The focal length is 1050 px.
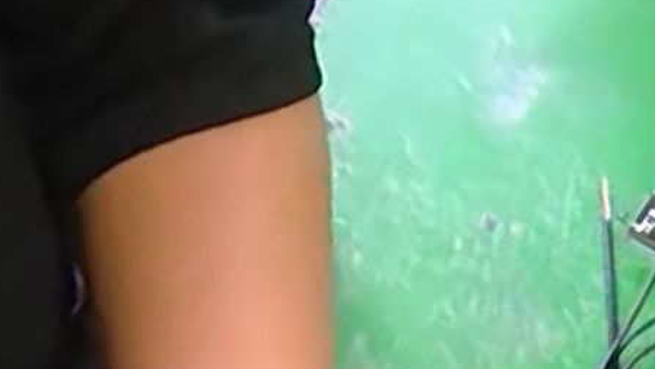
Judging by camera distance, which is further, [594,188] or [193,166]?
[594,188]

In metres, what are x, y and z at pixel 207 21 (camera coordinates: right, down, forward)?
(-0.032, -0.044, 0.290)

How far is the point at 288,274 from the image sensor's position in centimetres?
28.3

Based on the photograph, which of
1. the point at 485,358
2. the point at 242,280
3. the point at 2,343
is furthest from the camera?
the point at 485,358

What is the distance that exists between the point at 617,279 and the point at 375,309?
0.266 feet

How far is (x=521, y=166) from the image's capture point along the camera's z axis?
1.256 feet

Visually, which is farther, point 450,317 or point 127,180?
point 450,317

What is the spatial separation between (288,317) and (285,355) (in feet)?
0.039

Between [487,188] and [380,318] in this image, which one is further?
[487,188]

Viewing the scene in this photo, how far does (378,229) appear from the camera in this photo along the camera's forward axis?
366 mm

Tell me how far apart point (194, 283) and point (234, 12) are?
78mm

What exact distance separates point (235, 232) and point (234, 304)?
0.022 meters

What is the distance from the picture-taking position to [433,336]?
33.6 cm

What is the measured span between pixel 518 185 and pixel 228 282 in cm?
14.5

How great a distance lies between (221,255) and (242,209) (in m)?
0.019

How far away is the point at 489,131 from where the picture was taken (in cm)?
39.5

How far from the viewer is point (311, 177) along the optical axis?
30.7cm

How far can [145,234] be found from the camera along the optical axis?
26.6 cm

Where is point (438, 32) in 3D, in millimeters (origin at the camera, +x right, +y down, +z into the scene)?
(46, -62, 436)

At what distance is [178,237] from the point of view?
0.269 metres

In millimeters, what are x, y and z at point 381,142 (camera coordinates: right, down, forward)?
(20, -16, 396)

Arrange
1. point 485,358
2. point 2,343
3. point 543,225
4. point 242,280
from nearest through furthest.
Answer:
1. point 2,343
2. point 242,280
3. point 485,358
4. point 543,225

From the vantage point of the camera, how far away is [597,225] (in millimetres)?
361
